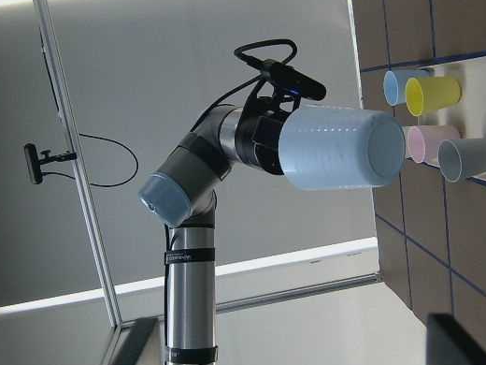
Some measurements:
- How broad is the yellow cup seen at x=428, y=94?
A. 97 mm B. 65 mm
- B. 65 mm
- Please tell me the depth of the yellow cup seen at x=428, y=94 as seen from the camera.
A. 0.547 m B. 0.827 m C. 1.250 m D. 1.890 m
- B. 0.827 m
